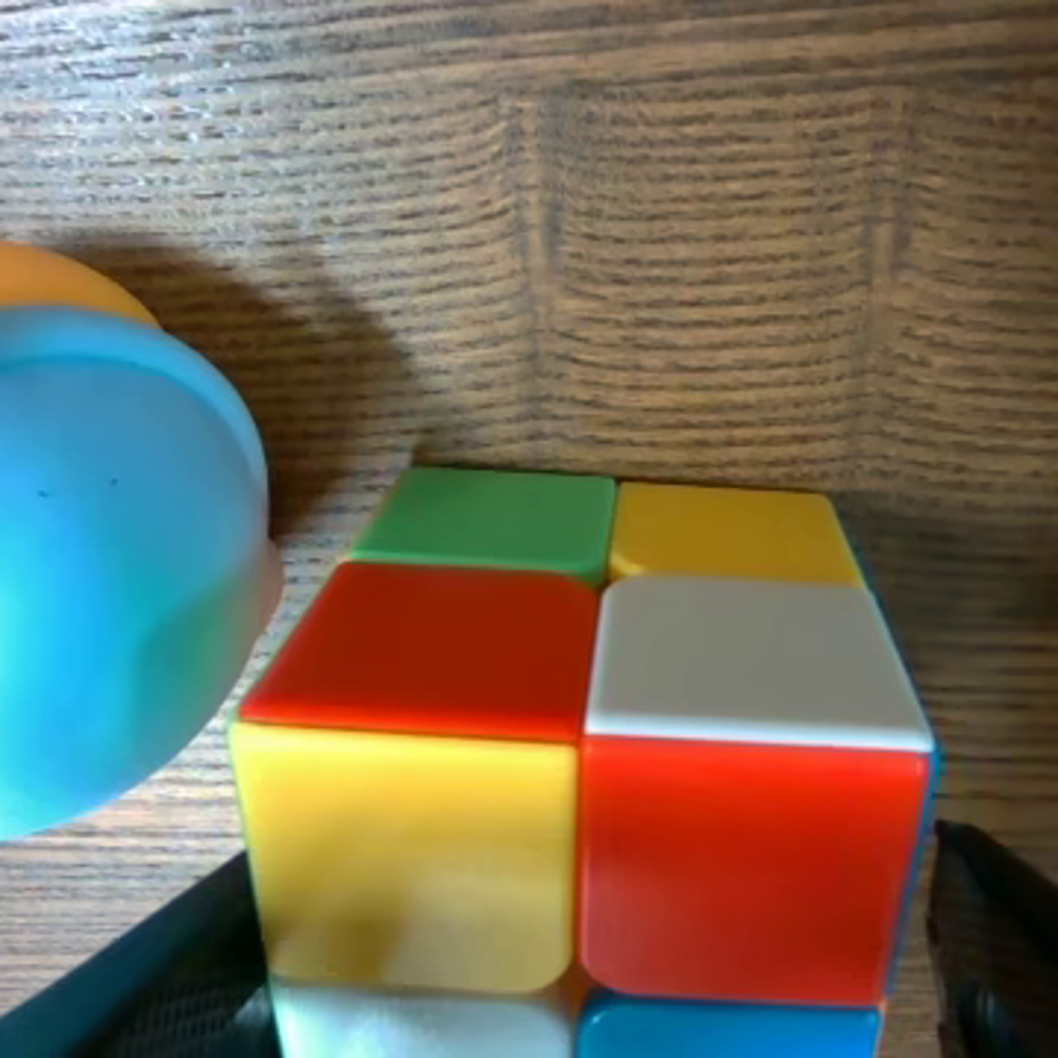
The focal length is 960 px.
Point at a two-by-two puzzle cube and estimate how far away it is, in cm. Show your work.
Position in the image: (586, 783)
Opposite edges: (236, 762), (933, 762)
Apparent span = 933 - 236 = 697 px
Physical span ≈ 4.8 cm
Distance = focal length × physical span / apparent span = 960 × 4.8 / 697 = 6.6 cm
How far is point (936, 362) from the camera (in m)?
0.10
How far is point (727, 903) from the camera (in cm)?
7.0
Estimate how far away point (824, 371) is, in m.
0.10
